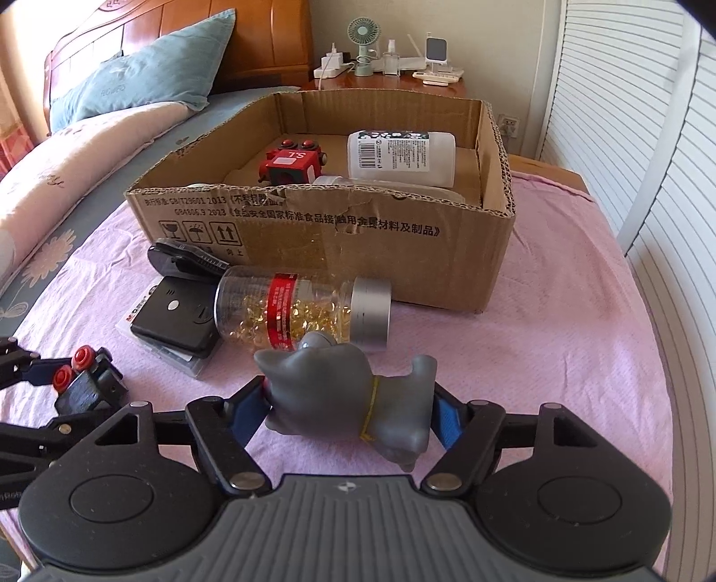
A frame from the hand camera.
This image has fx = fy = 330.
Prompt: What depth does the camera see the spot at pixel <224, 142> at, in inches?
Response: 11.2 inches.

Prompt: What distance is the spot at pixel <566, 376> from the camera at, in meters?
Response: 0.168 meters.

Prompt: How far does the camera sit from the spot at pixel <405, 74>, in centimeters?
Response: 88.8 centimeters.

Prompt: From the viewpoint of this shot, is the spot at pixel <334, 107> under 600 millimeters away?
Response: Yes.

